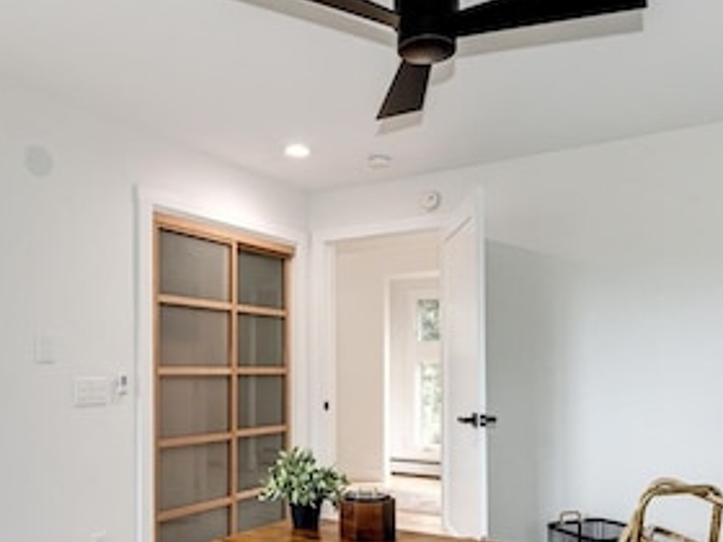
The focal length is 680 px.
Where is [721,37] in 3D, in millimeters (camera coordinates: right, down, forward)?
(1340, -842, 2650)

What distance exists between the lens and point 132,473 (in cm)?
330

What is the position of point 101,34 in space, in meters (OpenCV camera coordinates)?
(-0.95, -0.84, 2.68)

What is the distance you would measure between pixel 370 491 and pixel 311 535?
22 centimetres

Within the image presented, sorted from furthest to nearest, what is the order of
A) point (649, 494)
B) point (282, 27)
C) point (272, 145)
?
point (272, 145) → point (282, 27) → point (649, 494)

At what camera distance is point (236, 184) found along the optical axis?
13.7 feet

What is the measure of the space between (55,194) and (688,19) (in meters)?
2.67

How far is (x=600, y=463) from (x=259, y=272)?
238cm

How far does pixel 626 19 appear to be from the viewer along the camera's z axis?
8.25ft

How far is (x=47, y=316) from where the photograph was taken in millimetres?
3046

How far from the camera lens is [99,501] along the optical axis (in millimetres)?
3135

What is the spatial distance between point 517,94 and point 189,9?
4.79 ft

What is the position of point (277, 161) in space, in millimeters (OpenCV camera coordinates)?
(-486, -603, 4086)

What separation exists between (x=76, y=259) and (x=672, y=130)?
3.03m

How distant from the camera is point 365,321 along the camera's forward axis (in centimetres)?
754

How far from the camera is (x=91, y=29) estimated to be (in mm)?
2641

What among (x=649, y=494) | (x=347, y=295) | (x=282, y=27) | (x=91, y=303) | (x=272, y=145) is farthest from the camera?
(x=347, y=295)

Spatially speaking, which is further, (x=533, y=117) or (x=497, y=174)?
(x=497, y=174)

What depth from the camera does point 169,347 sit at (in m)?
3.69

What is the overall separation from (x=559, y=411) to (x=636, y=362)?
19.4 inches

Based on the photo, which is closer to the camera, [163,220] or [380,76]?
[380,76]

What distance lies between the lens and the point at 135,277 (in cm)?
345

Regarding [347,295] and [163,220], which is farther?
[347,295]
